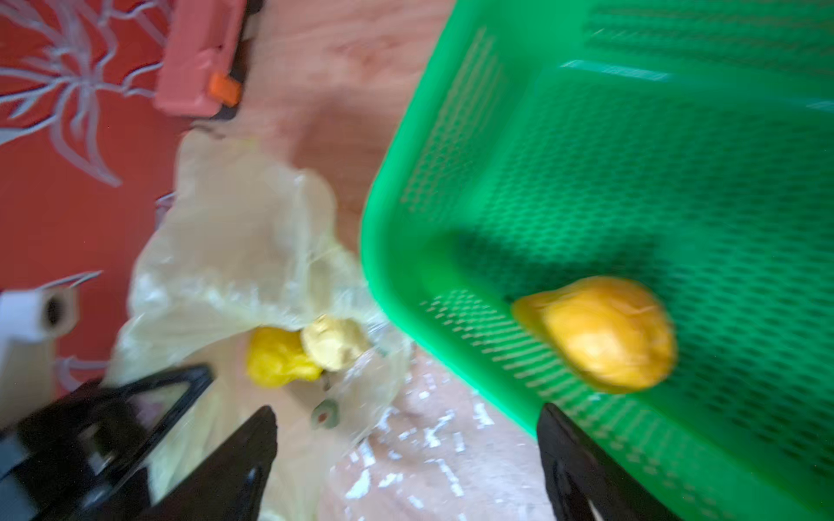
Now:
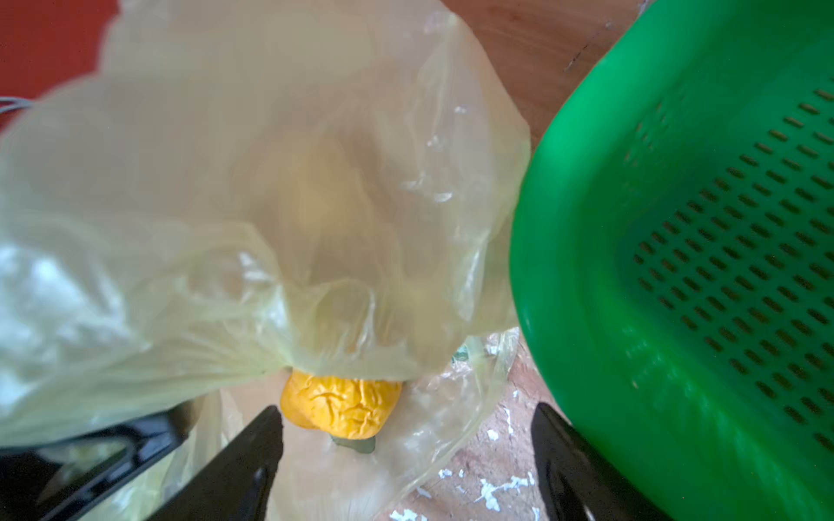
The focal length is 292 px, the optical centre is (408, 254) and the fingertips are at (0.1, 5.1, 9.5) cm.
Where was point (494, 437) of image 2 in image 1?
[426, 396]
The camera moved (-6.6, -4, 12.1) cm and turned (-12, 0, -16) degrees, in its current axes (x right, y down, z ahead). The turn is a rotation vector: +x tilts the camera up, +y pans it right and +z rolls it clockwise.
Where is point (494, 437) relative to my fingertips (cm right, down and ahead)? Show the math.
Same point in image 1: (426, 396)
Lens distortion: small
Corrected for the turn = (426, 396) rotated by (12, 0, 16) degrees = (396, 327)
Disparity in y = 327 − 437 = -110 px
Pixels from centre = 327 − 254 = 73 px
Depth = (focal length × move down − pixels from centre × move ahead) / disparity = (292 × (-4) − 73 × 12.1) / (-110) = (-1168 − 883.3) / (-110) = -2051.3 / (-110) = 18.6 cm
Right of the camera ≈ 5.5 cm
Down from the camera ≈ 10.9 cm
From the fingertips = (right, down, depth) − fingertips = (5.5, 10.9, 18.6) − (0.1, 5.1, 9.5) = (5.4, 5.8, 9.1) cm
Between the fingers? no
